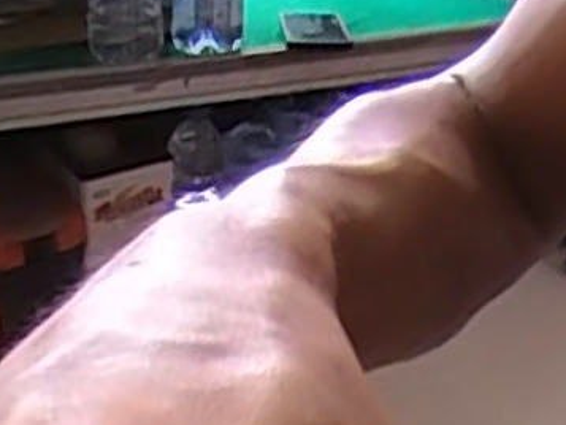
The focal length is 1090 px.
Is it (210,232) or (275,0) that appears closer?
(210,232)

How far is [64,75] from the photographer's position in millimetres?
1193

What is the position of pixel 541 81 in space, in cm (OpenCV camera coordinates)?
(7.7, -3.9, 32.3)

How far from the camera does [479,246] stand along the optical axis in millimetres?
318

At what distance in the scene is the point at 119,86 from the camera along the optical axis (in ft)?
3.934

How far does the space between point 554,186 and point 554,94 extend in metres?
0.028

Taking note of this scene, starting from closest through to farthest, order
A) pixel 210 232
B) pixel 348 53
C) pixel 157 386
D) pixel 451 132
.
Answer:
pixel 157 386 < pixel 210 232 < pixel 451 132 < pixel 348 53

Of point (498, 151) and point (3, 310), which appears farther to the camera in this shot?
point (3, 310)

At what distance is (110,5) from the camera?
120.9cm

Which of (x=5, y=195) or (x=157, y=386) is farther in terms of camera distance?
(x=5, y=195)

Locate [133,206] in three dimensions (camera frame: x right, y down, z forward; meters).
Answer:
(-0.200, -0.008, 1.465)

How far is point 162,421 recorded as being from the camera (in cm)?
10.6

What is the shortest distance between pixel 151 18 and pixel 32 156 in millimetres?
214

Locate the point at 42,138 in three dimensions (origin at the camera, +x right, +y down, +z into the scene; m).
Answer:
(-0.272, -0.083, 1.223)

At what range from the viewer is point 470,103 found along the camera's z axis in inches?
13.40

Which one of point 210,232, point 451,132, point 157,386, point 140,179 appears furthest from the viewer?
point 140,179

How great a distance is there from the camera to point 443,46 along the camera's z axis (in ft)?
4.528

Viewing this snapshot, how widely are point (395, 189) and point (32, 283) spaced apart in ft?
3.822

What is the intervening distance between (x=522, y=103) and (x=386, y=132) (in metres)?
0.055

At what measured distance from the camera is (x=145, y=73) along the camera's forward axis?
1210 millimetres

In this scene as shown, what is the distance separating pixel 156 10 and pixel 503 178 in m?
0.931

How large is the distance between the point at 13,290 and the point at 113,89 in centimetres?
31.9

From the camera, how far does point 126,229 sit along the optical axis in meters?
1.473
